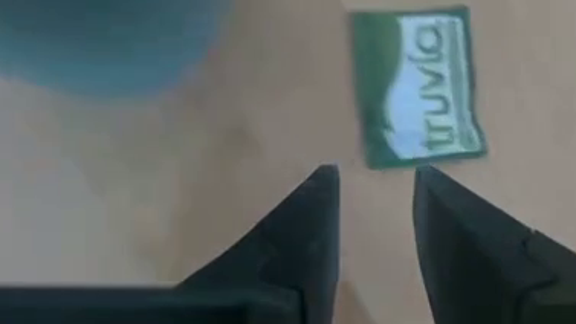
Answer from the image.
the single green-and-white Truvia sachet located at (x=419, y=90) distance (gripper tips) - 2.4 inches
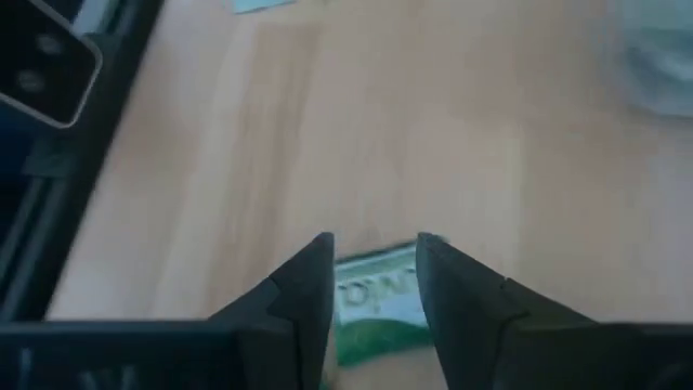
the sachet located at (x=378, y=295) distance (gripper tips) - 1.0 inches
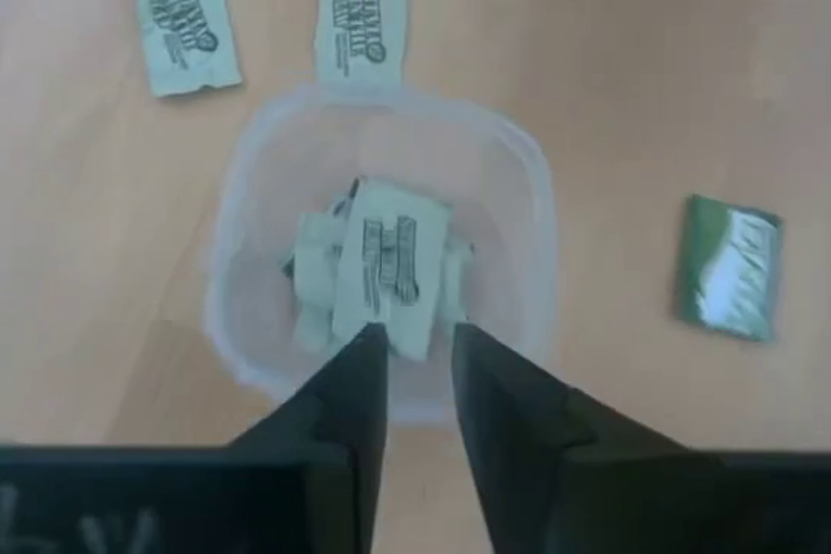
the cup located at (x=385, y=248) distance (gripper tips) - 2.6 inches
